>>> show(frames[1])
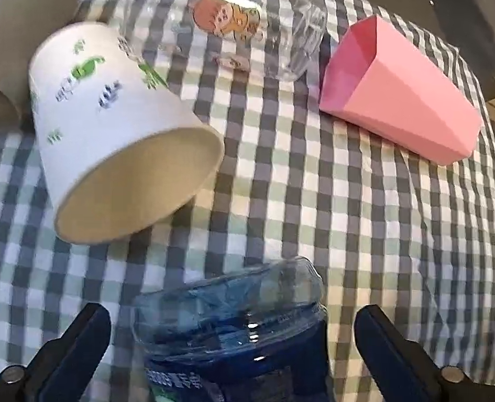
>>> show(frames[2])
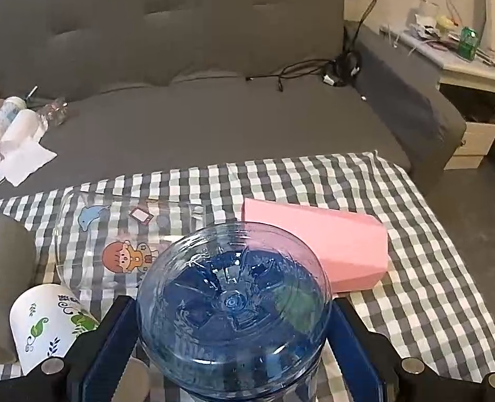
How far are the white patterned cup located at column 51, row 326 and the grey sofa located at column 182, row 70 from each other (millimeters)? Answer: 910 millimeters
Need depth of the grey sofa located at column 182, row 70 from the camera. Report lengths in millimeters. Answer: 913 millimeters
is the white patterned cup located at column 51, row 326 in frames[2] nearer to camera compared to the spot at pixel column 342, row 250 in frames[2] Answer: yes
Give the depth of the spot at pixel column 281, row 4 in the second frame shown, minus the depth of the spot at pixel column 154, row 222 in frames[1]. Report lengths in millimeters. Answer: 690 millimeters
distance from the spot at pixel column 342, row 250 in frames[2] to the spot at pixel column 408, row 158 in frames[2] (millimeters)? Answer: 635 millimeters
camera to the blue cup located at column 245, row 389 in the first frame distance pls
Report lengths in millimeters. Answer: 81 millimeters
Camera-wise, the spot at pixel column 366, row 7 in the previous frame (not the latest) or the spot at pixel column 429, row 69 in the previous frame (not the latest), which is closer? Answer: the spot at pixel column 429, row 69 in the previous frame (not the latest)
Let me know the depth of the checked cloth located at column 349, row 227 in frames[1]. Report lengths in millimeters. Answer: 175 millimeters
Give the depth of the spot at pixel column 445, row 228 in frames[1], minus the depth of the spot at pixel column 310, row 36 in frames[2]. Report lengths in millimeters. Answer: -709 millimeters
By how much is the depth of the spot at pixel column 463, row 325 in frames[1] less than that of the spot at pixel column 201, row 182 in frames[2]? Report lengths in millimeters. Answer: 119 millimeters
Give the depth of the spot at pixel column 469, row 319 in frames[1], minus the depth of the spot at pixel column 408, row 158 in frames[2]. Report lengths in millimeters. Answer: -530 millimeters
